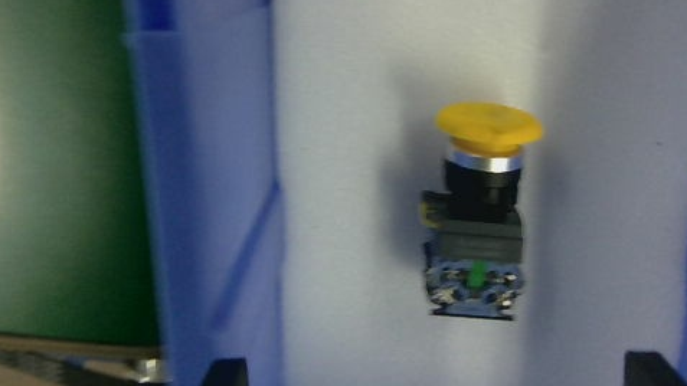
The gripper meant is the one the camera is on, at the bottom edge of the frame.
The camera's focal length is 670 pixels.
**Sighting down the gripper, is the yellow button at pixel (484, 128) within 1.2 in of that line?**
No

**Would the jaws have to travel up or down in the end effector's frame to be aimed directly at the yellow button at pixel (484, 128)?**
Up

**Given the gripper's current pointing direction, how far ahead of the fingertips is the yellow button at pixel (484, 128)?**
10.9 cm

